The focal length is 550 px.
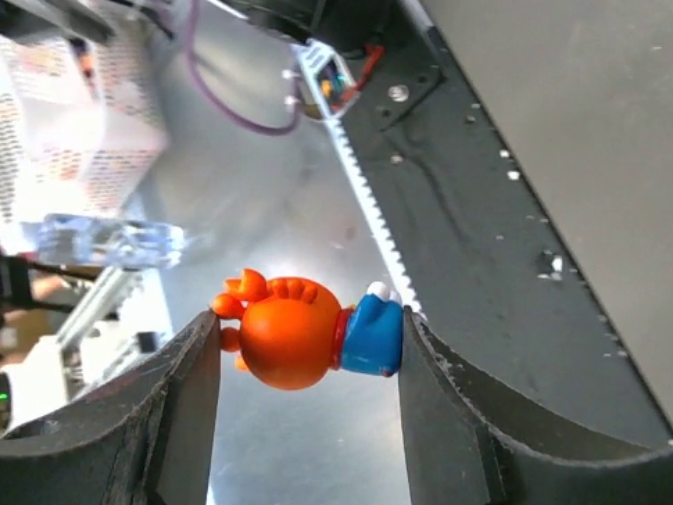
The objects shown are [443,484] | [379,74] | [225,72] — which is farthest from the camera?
[225,72]

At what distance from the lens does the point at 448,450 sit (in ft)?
0.277

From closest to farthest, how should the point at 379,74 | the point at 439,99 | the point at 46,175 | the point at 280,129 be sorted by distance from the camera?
the point at 439,99, the point at 379,74, the point at 280,129, the point at 46,175

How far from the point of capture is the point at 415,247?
42.6cm

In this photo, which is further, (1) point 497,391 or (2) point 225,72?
(2) point 225,72

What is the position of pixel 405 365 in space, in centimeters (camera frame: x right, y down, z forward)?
(1.6, 2.6, 12.7)

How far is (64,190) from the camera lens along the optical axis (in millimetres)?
707

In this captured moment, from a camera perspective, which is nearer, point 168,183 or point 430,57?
point 430,57

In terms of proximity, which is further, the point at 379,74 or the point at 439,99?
the point at 379,74

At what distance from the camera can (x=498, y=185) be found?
38.0 centimetres

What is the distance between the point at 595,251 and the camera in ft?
1.099

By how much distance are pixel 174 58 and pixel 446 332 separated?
0.529m

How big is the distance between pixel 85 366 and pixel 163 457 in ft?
2.848

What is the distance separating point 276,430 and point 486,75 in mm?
376

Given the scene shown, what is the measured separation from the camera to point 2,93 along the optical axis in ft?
2.780

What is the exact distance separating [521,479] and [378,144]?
16.41 inches

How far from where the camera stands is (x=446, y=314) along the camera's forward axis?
40.3 centimetres

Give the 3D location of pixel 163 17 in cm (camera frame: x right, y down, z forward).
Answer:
(-23.5, -31.8, 72.4)

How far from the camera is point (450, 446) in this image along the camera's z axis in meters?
0.083

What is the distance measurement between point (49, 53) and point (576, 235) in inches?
26.92

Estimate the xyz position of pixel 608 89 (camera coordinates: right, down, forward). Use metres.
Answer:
(0.167, -0.100, 0.333)

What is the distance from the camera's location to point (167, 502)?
0.269 ft

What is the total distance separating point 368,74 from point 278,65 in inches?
5.45
